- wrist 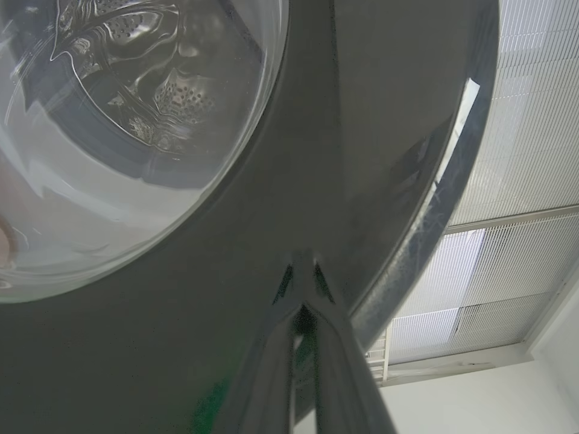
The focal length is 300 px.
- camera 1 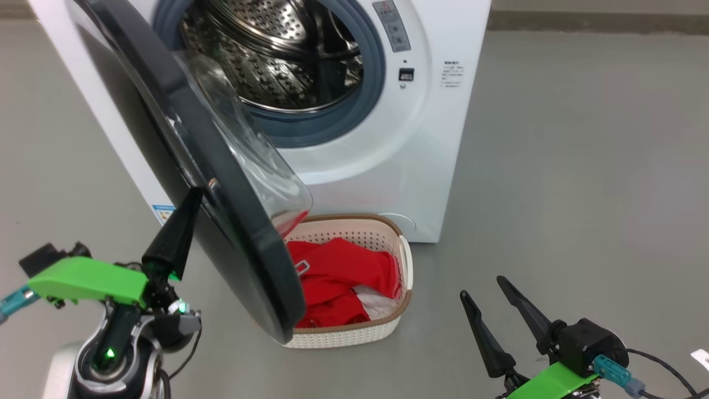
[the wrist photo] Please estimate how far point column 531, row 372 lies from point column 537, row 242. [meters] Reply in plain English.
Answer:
Around 1.2 meters, point to point.
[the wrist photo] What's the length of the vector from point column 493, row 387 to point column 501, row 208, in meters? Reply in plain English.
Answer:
Just about 1.5 meters.
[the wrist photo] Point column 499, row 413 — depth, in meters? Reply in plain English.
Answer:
Maybe 2.0 meters.
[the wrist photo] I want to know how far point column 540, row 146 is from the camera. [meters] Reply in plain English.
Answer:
About 1.4 meters from the camera.
